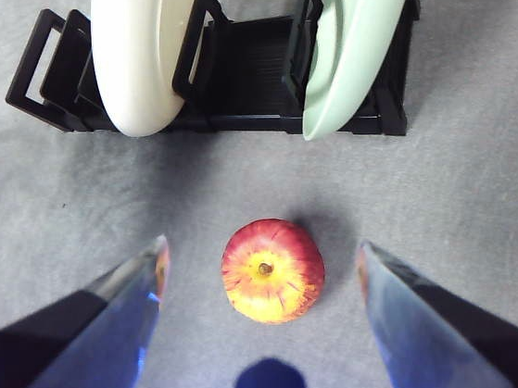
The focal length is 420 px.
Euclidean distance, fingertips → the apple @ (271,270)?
~147 mm.
